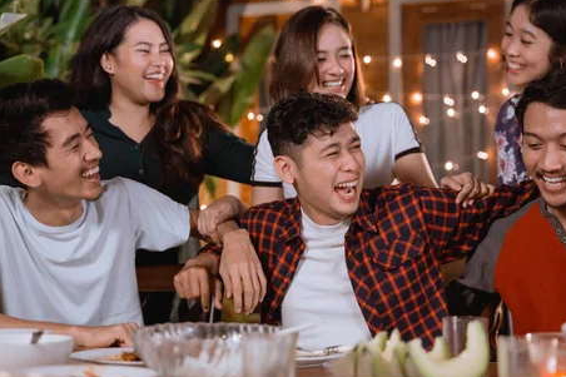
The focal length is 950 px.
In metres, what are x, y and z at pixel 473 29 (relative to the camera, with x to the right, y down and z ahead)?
(1.10, -0.91, 5.45)

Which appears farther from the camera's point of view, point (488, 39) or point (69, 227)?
point (488, 39)

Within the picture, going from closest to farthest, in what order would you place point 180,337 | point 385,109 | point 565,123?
point 180,337, point 565,123, point 385,109

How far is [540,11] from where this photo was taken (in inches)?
106

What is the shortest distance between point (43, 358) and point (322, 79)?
1.59 metres

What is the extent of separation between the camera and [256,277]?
6.93 feet

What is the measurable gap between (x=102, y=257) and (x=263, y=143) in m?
0.74

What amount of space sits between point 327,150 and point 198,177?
886 millimetres

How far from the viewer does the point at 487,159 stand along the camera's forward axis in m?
5.34

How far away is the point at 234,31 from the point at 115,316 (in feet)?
12.7

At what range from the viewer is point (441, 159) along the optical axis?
17.7 feet

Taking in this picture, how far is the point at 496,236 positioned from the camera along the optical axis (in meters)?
2.24

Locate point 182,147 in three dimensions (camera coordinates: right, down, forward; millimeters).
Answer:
(-316, -130, 3005)

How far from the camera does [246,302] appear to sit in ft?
6.91

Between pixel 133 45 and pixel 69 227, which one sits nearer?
pixel 69 227

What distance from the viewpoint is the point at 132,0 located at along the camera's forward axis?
4939mm

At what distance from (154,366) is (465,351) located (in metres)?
0.45

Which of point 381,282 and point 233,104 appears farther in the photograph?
point 233,104

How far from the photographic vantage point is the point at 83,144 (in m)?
2.39

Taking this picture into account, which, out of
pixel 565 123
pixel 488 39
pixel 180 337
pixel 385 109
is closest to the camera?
pixel 180 337

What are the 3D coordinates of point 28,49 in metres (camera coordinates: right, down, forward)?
(-1.23, -0.67, 4.65)

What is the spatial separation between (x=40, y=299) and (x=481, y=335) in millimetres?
1300

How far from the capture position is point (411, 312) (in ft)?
7.38
